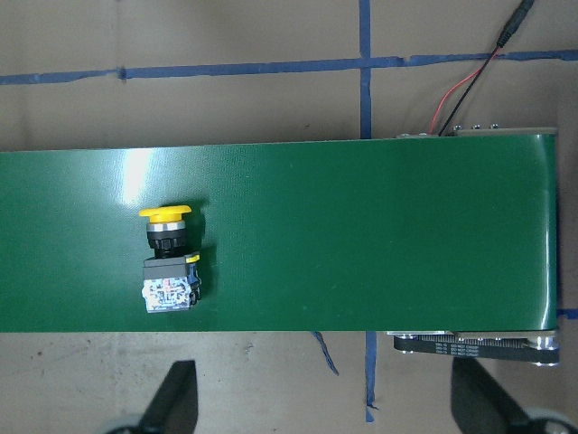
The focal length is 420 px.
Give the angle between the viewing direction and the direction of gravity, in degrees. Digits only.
4
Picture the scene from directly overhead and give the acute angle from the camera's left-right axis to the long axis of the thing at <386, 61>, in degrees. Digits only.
1
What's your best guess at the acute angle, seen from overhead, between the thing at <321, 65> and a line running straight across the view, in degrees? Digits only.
1
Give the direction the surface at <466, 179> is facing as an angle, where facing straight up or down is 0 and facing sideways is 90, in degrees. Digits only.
1
